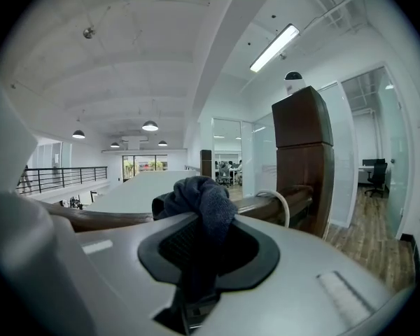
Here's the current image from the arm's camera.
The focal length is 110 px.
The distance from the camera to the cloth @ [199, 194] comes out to 0.11 metres.
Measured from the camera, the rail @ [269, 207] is 0.15 metres away.
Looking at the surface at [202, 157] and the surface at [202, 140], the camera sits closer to the surface at [202, 157].
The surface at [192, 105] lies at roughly 1.70 metres from the camera.
